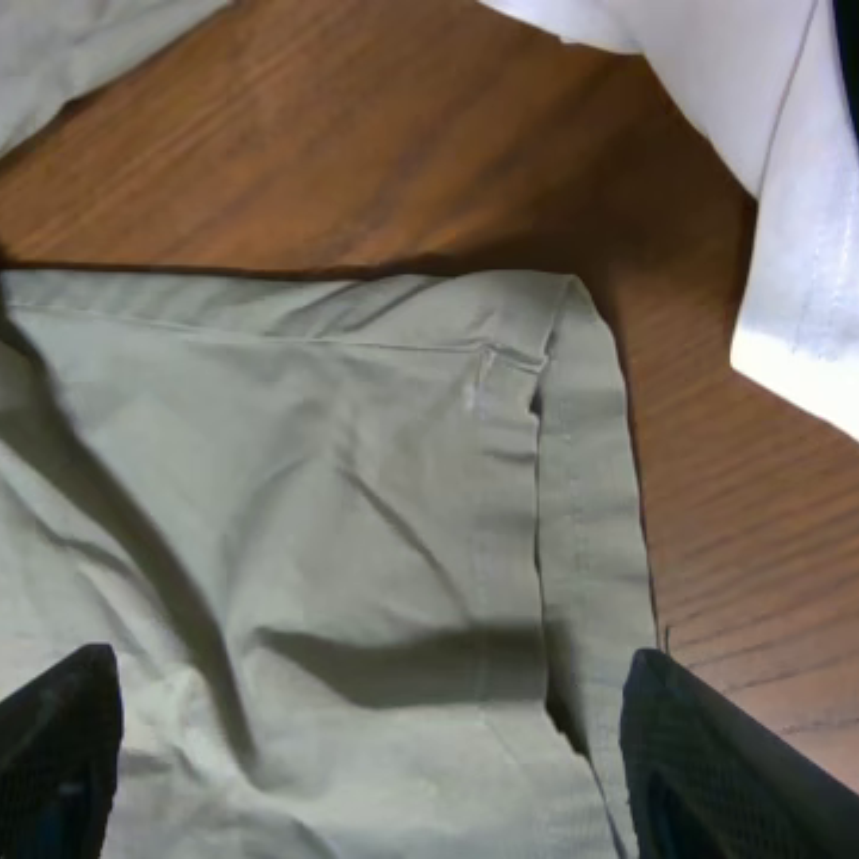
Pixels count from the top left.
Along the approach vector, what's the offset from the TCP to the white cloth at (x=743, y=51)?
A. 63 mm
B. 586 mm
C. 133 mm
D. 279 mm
C. 133 mm
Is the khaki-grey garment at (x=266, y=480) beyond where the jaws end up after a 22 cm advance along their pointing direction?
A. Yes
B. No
B. No
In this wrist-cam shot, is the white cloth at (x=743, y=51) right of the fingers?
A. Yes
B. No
A. Yes
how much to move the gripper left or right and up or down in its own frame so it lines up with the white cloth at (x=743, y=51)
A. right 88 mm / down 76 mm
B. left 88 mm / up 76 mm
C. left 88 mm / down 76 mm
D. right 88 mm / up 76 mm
D. right 88 mm / up 76 mm
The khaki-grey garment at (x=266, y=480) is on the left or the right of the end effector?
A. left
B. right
A. left
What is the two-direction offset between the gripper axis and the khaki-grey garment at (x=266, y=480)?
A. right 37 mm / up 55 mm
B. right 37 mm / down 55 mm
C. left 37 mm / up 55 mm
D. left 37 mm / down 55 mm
D. left 37 mm / down 55 mm
